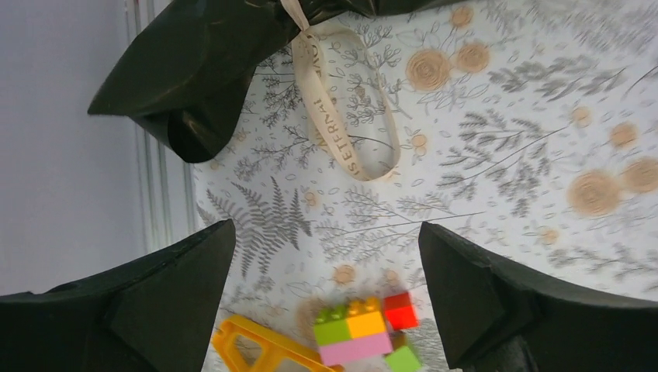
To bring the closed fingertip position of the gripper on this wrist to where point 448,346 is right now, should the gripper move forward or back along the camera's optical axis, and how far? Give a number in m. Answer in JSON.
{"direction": "back", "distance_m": 0.034}

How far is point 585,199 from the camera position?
289 mm

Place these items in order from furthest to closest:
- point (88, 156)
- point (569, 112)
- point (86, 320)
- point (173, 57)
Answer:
point (88, 156), point (569, 112), point (173, 57), point (86, 320)

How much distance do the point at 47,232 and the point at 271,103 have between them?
236 millimetres

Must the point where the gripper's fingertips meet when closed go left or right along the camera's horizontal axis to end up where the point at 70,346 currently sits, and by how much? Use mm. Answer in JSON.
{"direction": "left", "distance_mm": 43}

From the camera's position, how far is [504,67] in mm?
297

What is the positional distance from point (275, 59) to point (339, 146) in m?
0.12

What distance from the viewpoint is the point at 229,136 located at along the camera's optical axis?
332 millimetres

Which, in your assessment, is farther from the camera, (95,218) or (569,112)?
(95,218)

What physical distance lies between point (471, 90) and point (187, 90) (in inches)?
9.81

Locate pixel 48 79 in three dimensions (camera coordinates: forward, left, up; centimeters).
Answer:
(30.6, 26.2, 10.2)

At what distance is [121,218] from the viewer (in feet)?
1.24

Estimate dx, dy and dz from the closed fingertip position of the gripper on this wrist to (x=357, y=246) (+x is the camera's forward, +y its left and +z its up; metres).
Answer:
(0.175, -0.028, -0.037)

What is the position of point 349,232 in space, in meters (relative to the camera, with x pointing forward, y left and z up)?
(0.325, -0.018, -0.042)

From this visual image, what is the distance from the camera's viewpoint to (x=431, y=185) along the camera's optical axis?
0.31 m

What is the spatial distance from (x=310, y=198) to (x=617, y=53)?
29.6 centimetres

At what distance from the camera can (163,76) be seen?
0.896ft

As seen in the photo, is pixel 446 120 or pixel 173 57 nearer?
pixel 173 57

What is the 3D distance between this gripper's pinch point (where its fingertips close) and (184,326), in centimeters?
6.8

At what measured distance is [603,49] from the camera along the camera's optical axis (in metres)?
0.28

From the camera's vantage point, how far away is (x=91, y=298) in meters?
0.07

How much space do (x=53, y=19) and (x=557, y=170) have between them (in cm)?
48.7

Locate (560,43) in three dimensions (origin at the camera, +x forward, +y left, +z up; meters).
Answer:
(0.288, -0.201, 0.128)

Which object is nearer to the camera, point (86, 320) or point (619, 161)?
point (86, 320)

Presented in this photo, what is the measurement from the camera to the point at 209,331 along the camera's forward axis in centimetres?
12.5

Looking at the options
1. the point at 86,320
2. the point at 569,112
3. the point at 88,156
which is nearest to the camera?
the point at 86,320

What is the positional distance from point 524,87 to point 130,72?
34.2 cm
